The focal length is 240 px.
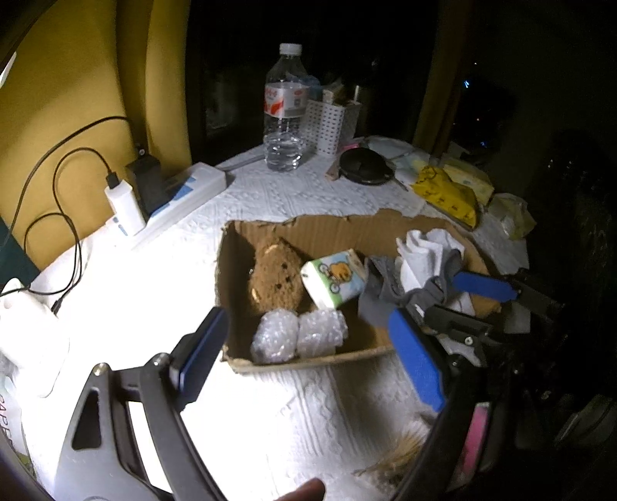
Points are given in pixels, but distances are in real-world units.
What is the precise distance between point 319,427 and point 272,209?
0.274 metres

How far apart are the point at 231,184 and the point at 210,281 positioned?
188 mm

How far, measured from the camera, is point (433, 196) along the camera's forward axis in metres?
0.364

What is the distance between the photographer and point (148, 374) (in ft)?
0.199

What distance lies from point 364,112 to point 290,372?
54.8cm

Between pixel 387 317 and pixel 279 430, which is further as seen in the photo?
pixel 387 317

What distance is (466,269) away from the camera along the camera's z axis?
233mm

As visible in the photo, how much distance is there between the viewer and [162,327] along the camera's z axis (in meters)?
0.191

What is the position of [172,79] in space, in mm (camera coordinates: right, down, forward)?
(-163, -207, 198)

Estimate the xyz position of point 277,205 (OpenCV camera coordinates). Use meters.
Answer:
(-0.041, -0.063, 0.333)

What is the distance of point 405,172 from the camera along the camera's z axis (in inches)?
16.96

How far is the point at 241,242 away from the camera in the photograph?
0.726 feet

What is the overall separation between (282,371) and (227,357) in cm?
7.6

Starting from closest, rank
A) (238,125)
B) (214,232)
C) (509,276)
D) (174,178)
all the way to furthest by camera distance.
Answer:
(509,276), (214,232), (174,178), (238,125)

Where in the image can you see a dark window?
(309, 39)

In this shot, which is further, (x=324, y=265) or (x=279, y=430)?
(x=324, y=265)

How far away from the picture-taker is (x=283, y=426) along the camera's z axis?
0.152 m

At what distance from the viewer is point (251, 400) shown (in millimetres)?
164
